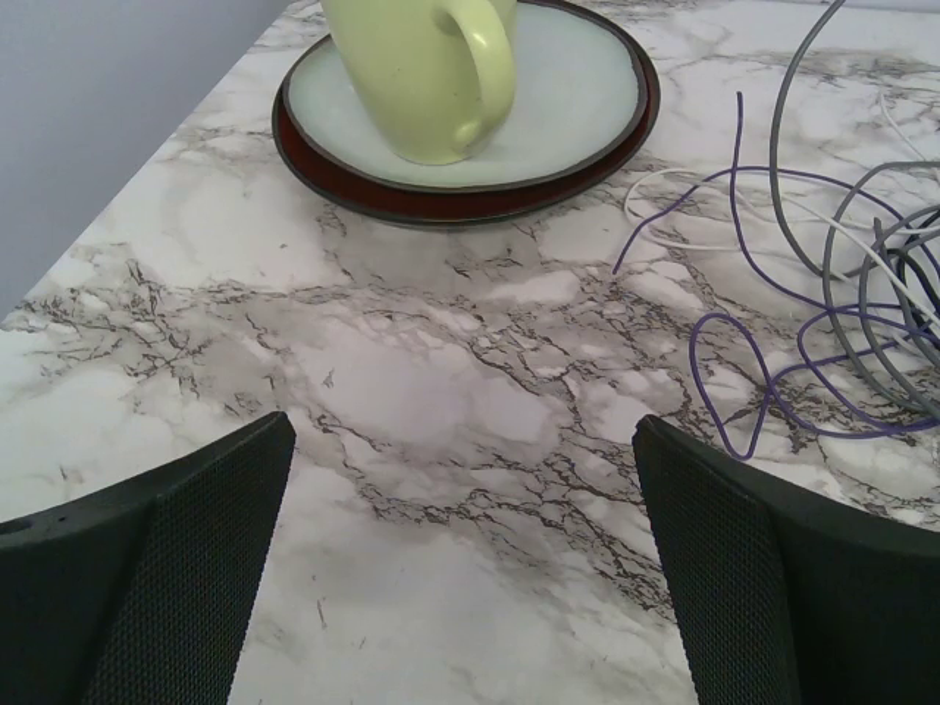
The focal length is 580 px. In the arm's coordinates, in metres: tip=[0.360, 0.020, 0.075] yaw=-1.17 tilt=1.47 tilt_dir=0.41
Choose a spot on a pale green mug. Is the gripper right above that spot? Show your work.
Pale green mug: pixel (429, 65)
Going straight down, the gripper lands at: (461, 511)
Offset right in the image ≈ -0.009 m
Offset up in the image ≈ 0.147 m
Image right, in the arm's axes = (cos(yaw), sin(yaw)) = (cos(-1.17), sin(-1.17)) = (0.390, -0.921)
Image up, in the arm's axes = (-sin(yaw), cos(yaw)) = (0.921, 0.390)
Move = offset right · image right + offset up · image up = -0.009 · (0.390, -0.921) + 0.147 · (0.921, 0.390) = (0.132, 0.066) m
Target = tip + move = (0.360, 0.020) + (0.132, 0.066) = (0.492, 0.086) m
Distance to move = √(0.132² + 0.066²) = 0.148 m
Lined up (within 0.02 m)? 0.148 ≥ 0.02, so no
